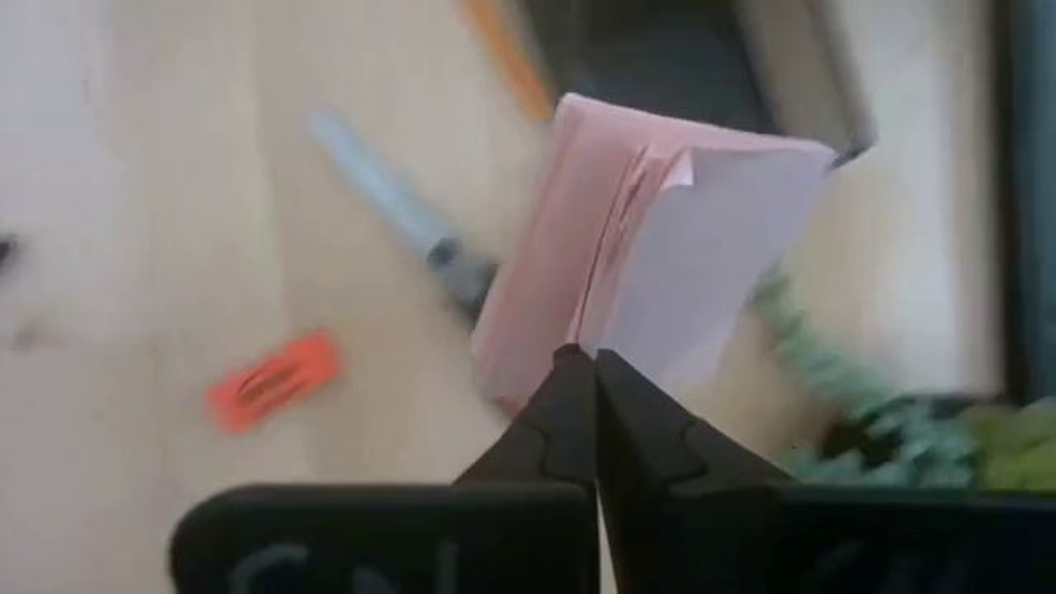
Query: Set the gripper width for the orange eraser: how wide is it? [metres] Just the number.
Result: 0.020
